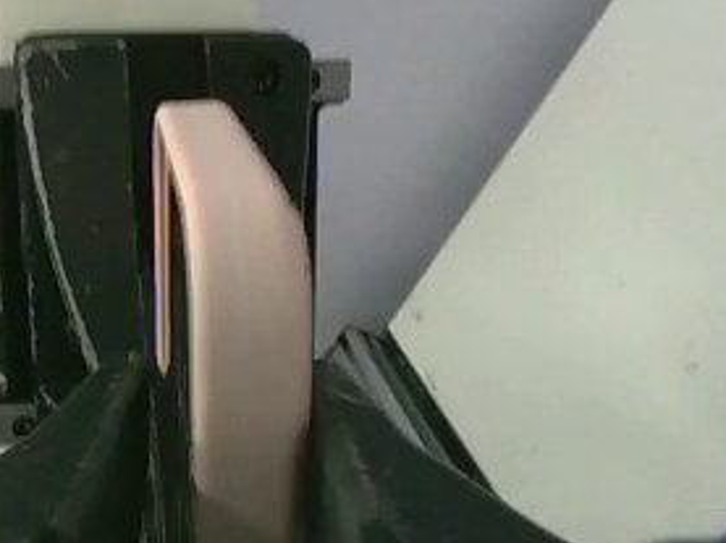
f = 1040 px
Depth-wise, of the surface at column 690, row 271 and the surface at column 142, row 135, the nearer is the surface at column 142, row 135.
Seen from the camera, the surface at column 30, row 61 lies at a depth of 20cm.
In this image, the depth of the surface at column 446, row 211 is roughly 88cm.
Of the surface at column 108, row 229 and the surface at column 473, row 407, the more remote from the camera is the surface at column 473, row 407.
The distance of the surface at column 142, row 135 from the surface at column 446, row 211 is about 68cm.
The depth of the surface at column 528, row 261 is 73cm.
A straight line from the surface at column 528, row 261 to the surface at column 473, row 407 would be 11cm long.
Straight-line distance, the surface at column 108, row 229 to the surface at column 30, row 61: 4cm.
